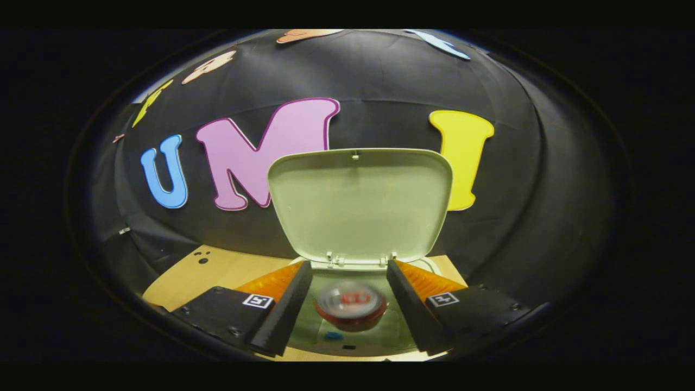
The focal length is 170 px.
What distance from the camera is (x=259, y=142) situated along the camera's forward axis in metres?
0.28

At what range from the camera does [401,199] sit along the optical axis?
0.17 m

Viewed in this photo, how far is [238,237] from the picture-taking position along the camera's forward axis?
0.48 meters

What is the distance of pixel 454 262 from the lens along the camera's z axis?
494 millimetres

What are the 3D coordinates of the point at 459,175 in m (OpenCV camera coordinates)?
(0.259, -0.087, 0.305)

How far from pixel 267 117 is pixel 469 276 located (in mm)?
939

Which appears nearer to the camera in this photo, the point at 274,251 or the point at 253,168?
the point at 253,168

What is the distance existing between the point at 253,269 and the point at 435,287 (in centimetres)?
65.7

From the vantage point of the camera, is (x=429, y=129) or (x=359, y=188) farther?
(x=429, y=129)

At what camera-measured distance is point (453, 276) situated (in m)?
0.42

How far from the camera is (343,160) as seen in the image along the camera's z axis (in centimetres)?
15.8

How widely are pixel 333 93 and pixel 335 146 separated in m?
0.13

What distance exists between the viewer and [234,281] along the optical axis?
0.44 meters

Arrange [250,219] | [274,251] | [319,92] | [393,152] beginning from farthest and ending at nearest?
1. [274,251]
2. [250,219]
3. [319,92]
4. [393,152]

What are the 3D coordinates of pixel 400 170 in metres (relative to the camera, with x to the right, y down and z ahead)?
(0.055, -0.044, 0.159)

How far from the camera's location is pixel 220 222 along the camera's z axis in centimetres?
43.8

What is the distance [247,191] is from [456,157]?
50.3 centimetres
